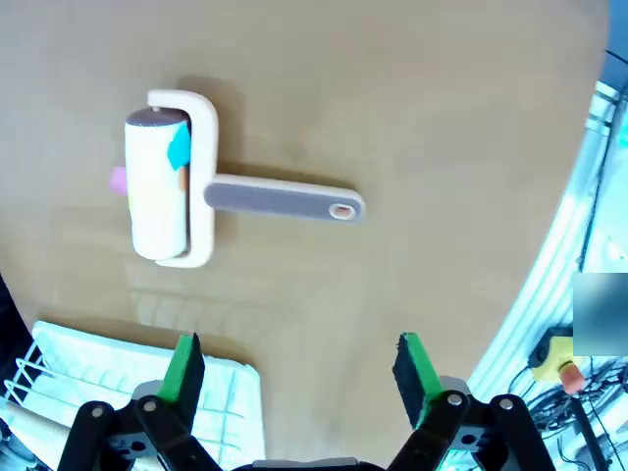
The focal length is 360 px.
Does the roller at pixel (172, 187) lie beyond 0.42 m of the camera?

No.

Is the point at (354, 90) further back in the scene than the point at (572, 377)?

No.

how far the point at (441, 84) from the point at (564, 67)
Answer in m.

0.104

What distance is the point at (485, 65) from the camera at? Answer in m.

0.201

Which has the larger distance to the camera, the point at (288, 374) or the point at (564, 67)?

point at (288, 374)

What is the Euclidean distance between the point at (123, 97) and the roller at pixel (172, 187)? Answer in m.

0.087

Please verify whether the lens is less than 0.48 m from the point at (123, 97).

Yes.

